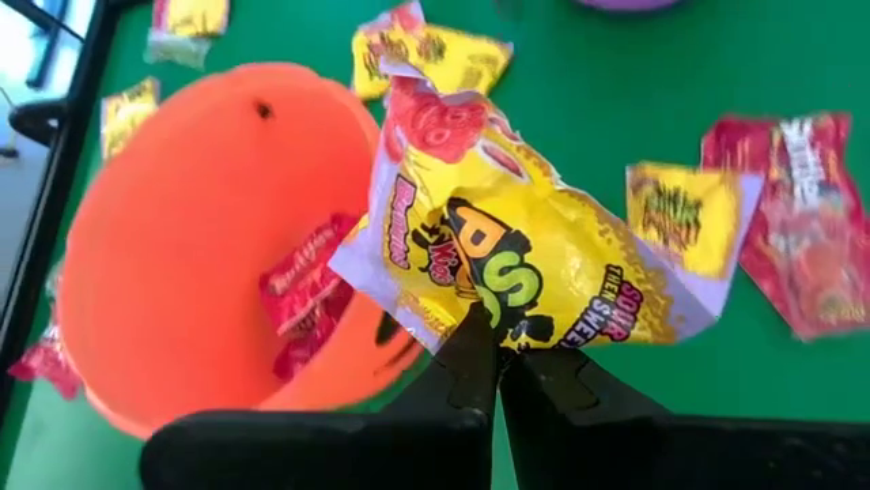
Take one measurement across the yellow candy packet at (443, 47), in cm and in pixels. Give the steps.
True size ~ 13.2 cm
Endpoints: (352, 52), (510, 44)
Size in the image = sqrt((510 - 352)**2 + (52 - 44)**2) = 158 px
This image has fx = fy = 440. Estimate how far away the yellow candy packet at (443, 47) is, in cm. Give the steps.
Depth = focal length * true size / size in the image = 440 * 13.2 / 158 = 36.8 cm
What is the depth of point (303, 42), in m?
0.42
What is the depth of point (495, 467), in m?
0.25
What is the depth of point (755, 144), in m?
0.26
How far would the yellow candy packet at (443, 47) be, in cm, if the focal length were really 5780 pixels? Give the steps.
Depth = focal length * true size / size in the image = 5780 * 13.2 / 158 = 482.9 cm
